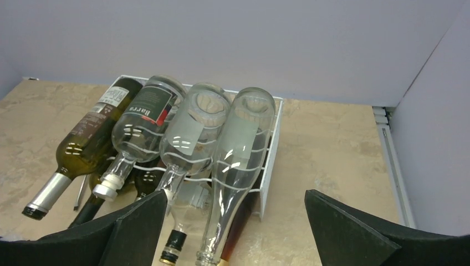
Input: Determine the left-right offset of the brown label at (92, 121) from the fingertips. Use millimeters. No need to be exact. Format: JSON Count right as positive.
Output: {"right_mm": -251}
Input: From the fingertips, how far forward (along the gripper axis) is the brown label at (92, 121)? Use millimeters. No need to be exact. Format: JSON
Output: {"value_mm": 245}
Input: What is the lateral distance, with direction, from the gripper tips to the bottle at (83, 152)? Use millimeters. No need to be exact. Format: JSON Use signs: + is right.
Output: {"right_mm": -253}
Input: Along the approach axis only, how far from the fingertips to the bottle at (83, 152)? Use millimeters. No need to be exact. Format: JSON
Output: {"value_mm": 194}
